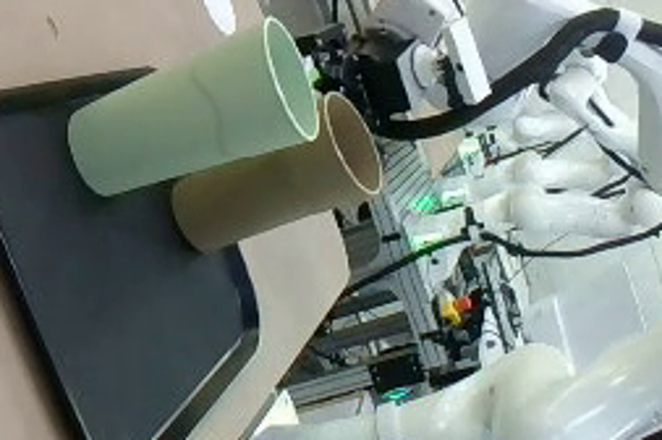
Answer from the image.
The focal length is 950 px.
Give the true size of the mint cup near <239, 100> along its longest axis. (in millimeters)

Approx. 172 millimeters

the mint cup near <239, 100> how wide
(in millimeters)

Approx. 71 millimeters

Distance, the tan cup near <234, 202> to the mint cup near <239, 100> in millimeters?

Approx. 171 millimeters

distance from camera to the mint cup near <239, 100> in millimeters?

Approx. 583 millimeters

